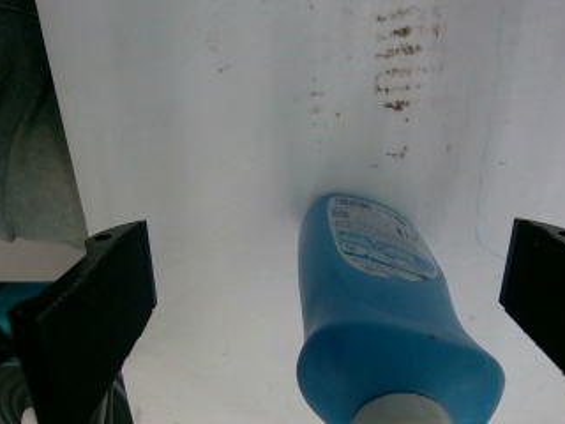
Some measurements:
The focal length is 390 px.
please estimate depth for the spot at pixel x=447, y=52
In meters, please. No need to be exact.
0.24 meters
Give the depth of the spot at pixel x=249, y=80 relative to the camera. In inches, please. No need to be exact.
10 inches
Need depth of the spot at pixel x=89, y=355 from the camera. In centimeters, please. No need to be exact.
7 centimeters
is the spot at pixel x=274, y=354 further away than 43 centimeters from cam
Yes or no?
No
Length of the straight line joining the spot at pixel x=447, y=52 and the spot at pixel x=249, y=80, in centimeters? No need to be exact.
13 centimeters
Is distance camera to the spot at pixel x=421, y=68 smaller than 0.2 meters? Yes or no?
No
